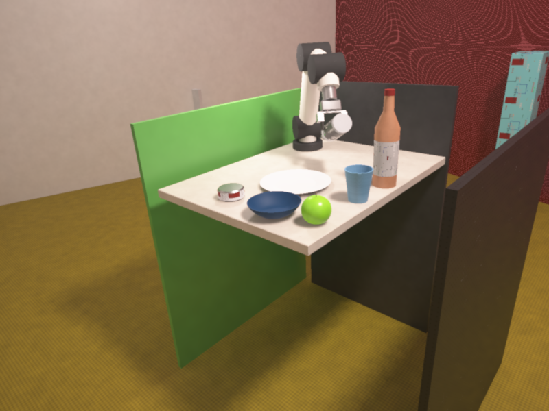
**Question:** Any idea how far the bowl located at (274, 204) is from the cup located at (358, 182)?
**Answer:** 0.8 ft.

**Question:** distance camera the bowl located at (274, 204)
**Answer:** 3.9 ft.

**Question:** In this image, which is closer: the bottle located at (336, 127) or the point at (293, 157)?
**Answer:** The bottle located at (336, 127).

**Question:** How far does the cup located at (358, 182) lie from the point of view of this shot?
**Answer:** 3.7 ft.

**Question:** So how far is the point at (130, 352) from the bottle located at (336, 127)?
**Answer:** 4.6 ft.

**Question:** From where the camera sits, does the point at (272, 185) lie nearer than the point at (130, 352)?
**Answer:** Yep.

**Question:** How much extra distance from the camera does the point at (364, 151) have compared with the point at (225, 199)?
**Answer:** 1.4 ft.

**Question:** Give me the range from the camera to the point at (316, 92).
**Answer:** 5.1 ft.

